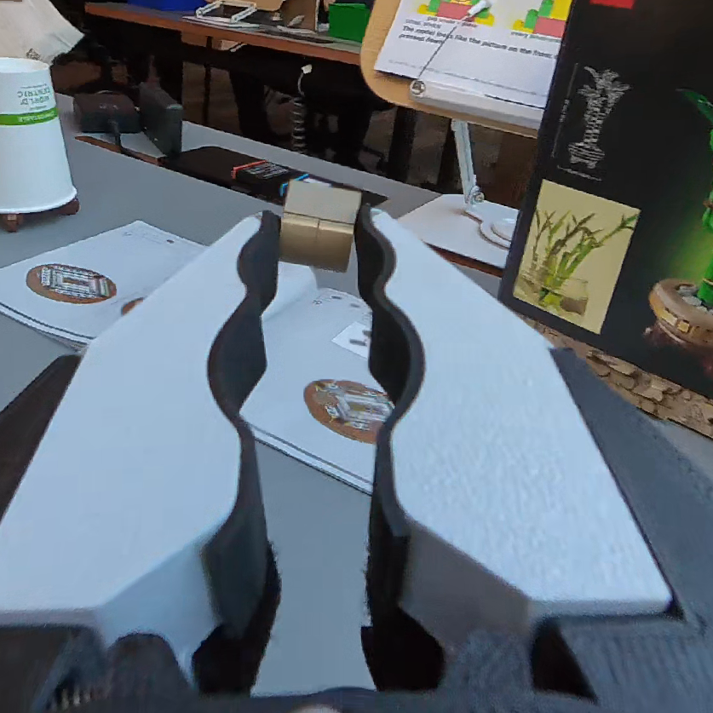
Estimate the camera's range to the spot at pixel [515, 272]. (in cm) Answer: Close to 47.2 cm.
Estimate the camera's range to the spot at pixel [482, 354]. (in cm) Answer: Close to 9.6 cm.
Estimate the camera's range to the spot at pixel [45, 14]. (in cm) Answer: Close to 58.3 cm.
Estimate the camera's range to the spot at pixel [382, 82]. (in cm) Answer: Close to 58.7 cm.
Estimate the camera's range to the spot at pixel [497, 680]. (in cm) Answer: Close to 6.2 cm.
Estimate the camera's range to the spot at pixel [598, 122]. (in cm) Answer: Close to 40.3 cm.
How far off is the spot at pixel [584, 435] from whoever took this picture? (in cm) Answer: Looks like 8.4 cm.
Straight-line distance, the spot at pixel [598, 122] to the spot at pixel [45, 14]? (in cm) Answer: roughly 49.8 cm
